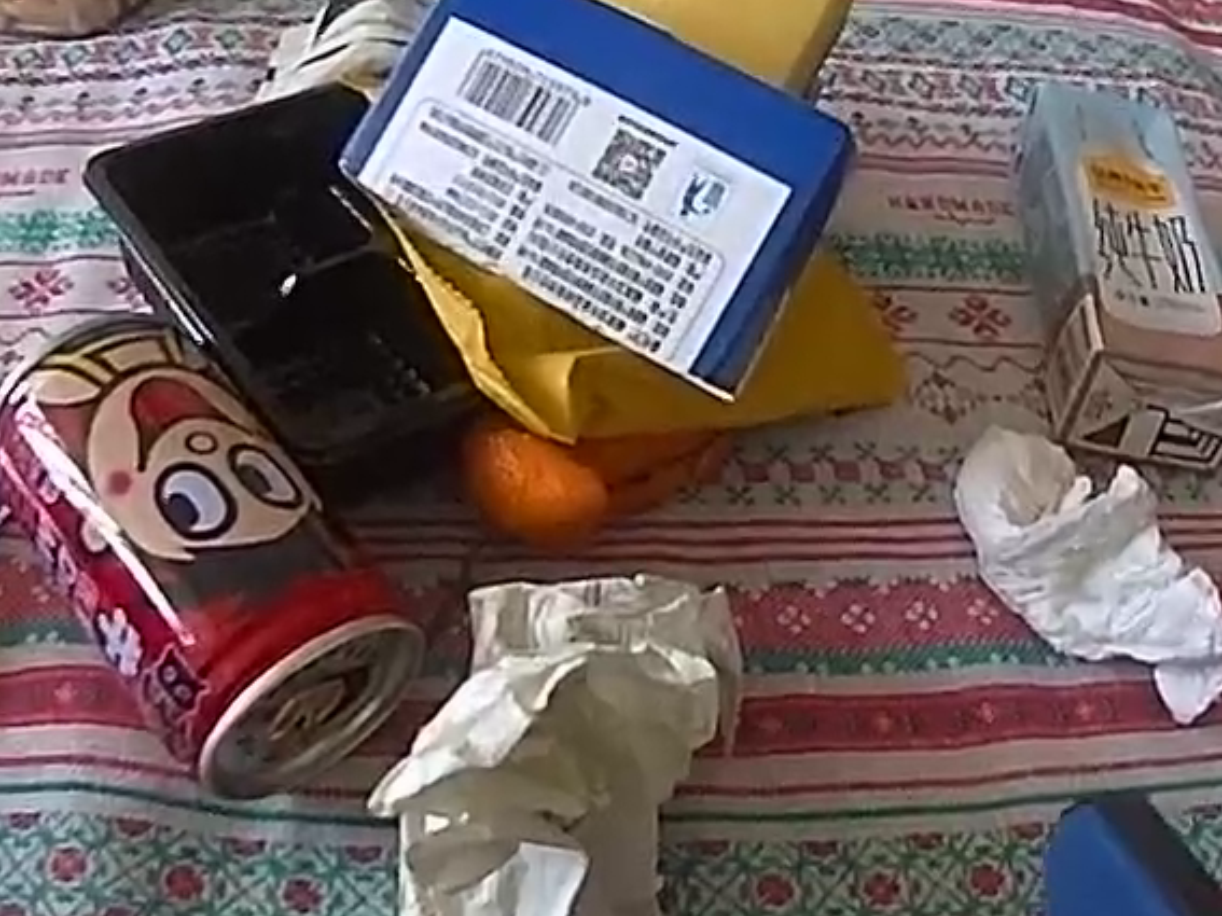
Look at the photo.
Could a parallel gripper set to 80 mm close around the red cartoon can? True or false?
Answer:
true
In the real world, how wide is the blue tissue box at (572, 149)?
Answer:
approx. 57 mm
Give me a length estimate for the red cartoon can.
Answer:
approx. 96 mm
